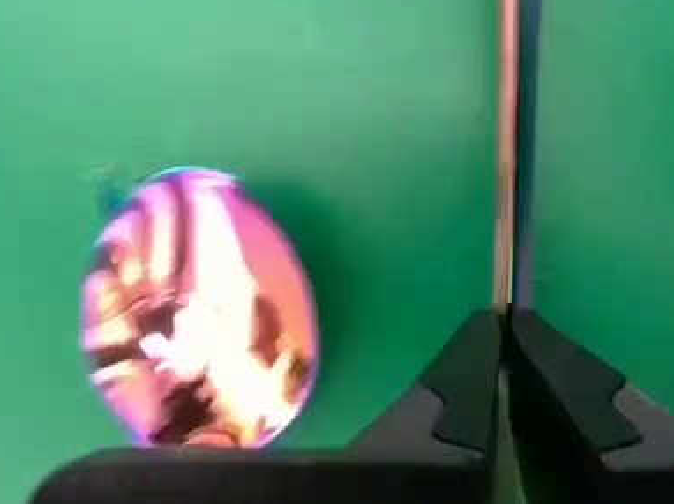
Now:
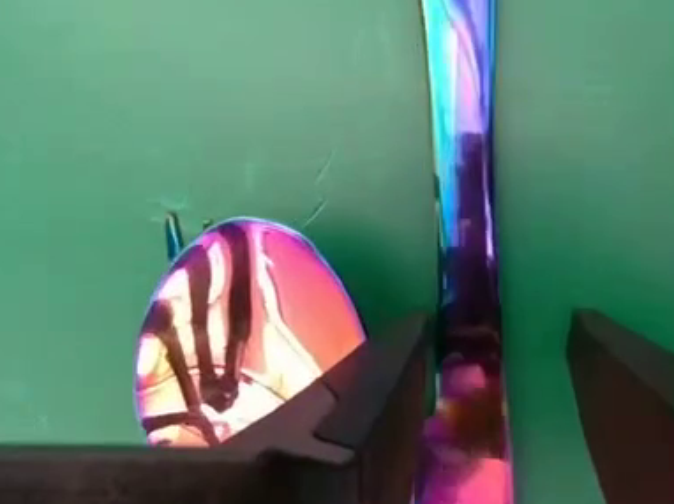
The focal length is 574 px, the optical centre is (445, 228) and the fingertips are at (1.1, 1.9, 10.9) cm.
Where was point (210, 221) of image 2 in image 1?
[144, 179]
